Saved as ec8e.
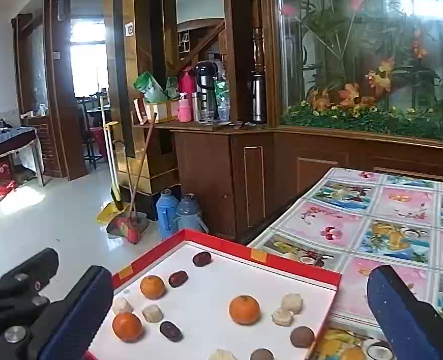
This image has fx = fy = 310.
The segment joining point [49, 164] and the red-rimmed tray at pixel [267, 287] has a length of 4.06 m.
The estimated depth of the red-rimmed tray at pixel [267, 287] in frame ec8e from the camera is 0.40 m.
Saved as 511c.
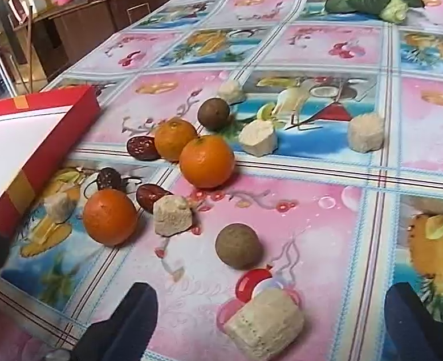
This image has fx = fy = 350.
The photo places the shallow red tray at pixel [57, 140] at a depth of 0.30 m.
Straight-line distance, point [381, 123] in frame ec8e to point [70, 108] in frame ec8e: 3.40 m.
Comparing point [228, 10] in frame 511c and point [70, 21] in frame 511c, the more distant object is point [70, 21] in frame 511c.
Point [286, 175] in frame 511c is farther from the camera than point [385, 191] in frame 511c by 0.03 m.
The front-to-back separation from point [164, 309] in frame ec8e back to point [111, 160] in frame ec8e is 2.07 m.
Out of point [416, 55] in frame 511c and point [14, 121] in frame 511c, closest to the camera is point [416, 55] in frame 511c.
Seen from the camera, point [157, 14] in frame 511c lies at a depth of 0.61 m.
